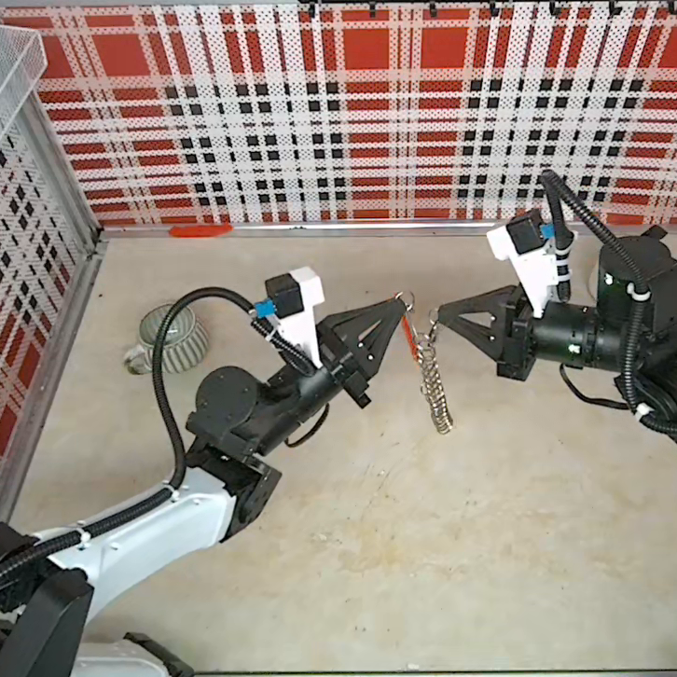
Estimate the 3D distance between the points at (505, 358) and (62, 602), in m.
0.40
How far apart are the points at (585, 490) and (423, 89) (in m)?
0.65
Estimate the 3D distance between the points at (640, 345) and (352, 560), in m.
0.49
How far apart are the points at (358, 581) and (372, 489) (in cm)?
12.4
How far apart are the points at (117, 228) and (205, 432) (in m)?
0.84
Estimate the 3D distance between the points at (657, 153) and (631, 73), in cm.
17.9
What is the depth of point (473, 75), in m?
1.07
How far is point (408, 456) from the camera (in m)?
0.96
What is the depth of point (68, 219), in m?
1.21
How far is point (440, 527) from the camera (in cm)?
89.6
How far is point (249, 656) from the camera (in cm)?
80.2
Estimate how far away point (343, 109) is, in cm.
111.4
